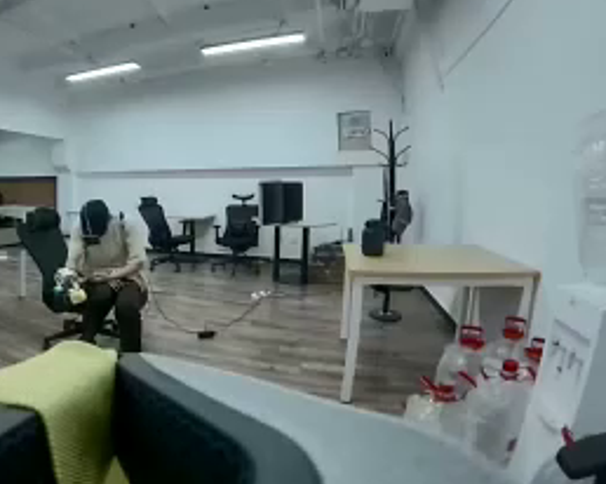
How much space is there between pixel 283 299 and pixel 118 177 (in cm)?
333.8

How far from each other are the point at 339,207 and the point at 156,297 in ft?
9.541

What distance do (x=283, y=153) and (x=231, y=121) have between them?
2.954 ft

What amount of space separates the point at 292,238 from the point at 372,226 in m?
2.876

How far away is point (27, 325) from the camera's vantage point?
2.231 meters

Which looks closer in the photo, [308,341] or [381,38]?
[308,341]

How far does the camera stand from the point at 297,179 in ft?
17.346

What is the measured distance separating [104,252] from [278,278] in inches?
116.25

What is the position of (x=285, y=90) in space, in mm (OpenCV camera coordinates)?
(-137, -2146, 4983)

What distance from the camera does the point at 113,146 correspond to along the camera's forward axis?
16.041 ft

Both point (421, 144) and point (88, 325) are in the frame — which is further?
point (421, 144)

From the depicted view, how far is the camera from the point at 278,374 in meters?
2.360

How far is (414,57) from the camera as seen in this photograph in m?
4.080

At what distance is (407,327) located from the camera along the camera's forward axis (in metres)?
3.327

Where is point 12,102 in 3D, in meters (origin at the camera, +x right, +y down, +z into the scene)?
(-4.041, -2.034, 3.617)

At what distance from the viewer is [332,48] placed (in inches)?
185.89

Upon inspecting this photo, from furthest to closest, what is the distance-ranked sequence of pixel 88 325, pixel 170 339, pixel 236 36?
pixel 236 36, pixel 170 339, pixel 88 325

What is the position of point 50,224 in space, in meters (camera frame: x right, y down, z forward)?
(-1.821, -0.080, 2.149)

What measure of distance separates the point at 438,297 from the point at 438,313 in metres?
0.252

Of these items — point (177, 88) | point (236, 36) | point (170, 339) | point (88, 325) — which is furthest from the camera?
point (177, 88)

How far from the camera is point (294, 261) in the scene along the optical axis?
5.321 meters

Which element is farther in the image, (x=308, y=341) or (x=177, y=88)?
(x=177, y=88)

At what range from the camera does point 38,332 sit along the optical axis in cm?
218.1
